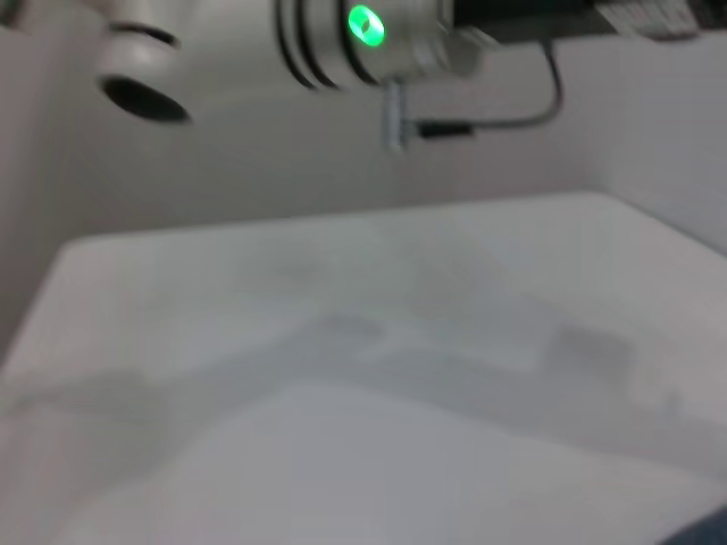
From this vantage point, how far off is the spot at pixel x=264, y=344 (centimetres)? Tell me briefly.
Close to 49.0 cm.

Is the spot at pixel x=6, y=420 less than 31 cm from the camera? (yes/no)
No

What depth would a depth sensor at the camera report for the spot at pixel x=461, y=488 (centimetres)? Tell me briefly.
I'd say 34.8 cm.

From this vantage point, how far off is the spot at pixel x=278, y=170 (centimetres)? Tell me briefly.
I'd say 116.0 cm.

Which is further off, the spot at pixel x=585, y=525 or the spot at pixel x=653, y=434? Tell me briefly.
The spot at pixel x=653, y=434, I'd say.

